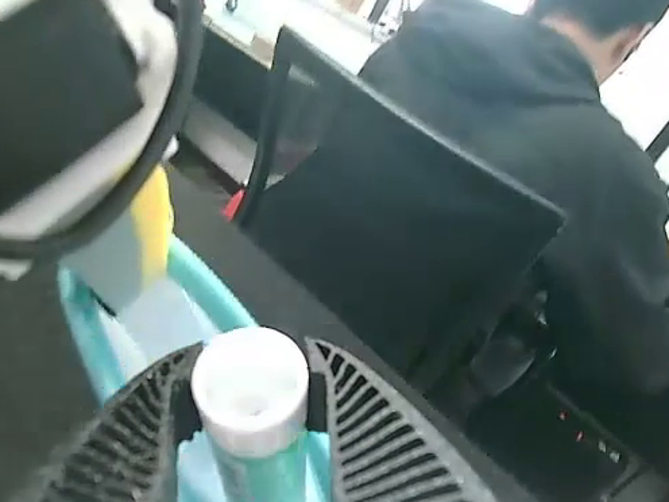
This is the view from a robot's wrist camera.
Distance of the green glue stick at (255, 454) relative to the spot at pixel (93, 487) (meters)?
0.042
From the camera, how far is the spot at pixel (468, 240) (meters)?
0.706
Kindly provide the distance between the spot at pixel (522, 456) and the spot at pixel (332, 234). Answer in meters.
0.855
